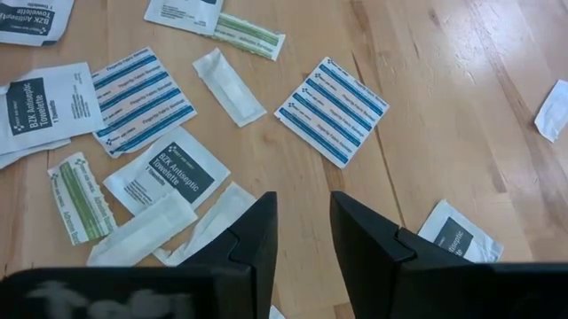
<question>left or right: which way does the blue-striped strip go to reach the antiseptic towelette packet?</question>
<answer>Left.</answer>
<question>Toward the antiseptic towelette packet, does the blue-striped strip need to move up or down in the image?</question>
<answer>Down.</answer>
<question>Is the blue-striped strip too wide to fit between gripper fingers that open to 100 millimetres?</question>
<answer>No.</answer>
